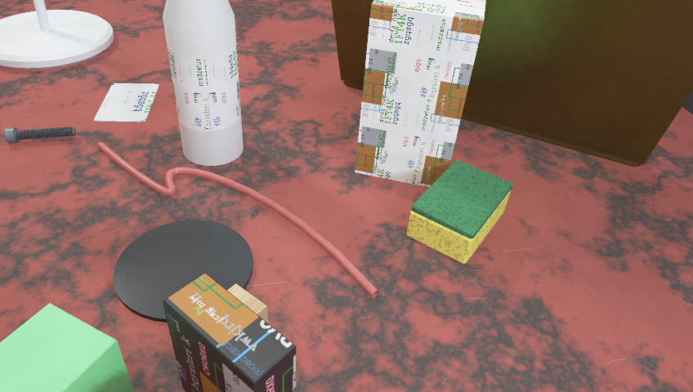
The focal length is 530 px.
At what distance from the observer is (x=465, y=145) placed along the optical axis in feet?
1.90

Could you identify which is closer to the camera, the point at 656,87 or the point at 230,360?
the point at 230,360

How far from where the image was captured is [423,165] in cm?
50.2

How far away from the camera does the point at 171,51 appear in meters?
0.46

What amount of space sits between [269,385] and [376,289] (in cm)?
15.5

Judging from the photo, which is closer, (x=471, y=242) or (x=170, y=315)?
(x=170, y=315)

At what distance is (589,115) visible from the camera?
540 millimetres

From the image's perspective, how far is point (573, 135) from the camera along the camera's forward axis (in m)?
0.57

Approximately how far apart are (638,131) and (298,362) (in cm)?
40.8

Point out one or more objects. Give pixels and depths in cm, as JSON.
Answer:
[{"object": "coaster", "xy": [179, 263], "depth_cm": 41.3}, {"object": "box", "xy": [225, 343], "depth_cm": 26.3}, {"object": "bolt", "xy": [37, 133], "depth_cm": 52.6}]

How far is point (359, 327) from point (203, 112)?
243 millimetres

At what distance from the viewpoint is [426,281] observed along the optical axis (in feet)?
1.38

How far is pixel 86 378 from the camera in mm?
287

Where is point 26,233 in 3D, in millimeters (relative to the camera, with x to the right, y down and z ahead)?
(-261, 31, 432)

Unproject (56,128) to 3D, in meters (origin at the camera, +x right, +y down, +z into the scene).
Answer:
(-0.292, -0.068, 0.532)

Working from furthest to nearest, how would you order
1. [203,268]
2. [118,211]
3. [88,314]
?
1. [118,211]
2. [203,268]
3. [88,314]

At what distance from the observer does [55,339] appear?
0.30 m

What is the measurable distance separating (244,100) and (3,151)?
25.0 cm
